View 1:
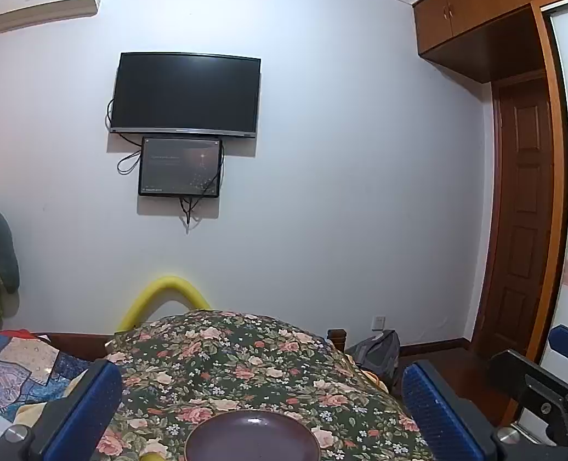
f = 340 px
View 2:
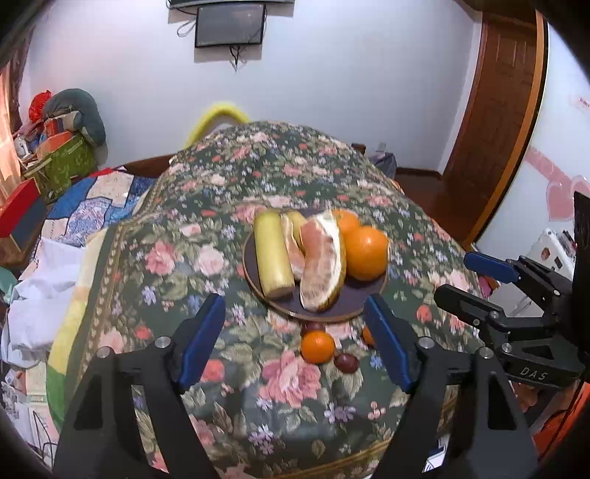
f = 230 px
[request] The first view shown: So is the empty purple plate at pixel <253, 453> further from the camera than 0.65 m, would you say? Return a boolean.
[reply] false
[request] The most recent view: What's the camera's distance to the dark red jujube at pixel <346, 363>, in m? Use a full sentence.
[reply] The camera sees the dark red jujube at pixel <346, 363> at a depth of 0.19 m.
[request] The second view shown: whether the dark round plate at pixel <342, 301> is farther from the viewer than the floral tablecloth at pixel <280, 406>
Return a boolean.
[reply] true
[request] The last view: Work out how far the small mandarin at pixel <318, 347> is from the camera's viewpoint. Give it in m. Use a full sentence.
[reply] The small mandarin at pixel <318, 347> lies at roughly 0.19 m from the camera.
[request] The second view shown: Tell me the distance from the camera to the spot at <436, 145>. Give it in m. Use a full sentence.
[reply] By my estimate, the spot at <436, 145> is 1.81 m from the camera.
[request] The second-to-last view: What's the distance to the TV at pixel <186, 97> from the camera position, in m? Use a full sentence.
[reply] Seen from the camera, the TV at pixel <186, 97> lies at a depth of 1.52 m.
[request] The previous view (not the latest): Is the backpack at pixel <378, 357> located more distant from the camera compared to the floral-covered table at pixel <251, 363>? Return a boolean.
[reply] true
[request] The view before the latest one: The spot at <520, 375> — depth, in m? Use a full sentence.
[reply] In camera coordinates, the spot at <520, 375> has a depth of 0.11 m.
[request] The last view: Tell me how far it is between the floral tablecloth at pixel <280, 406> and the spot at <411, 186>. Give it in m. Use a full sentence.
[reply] From the floral tablecloth at pixel <280, 406> to the spot at <411, 186> it is 2.13 m.
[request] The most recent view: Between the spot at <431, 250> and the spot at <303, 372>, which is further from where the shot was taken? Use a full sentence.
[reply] Of the spot at <303, 372> and the spot at <431, 250>, the one with the larger depth is the spot at <431, 250>.
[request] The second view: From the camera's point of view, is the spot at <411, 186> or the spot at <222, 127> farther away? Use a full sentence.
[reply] Between the spot at <222, 127> and the spot at <411, 186>, the more distant from the lens is the spot at <411, 186>.
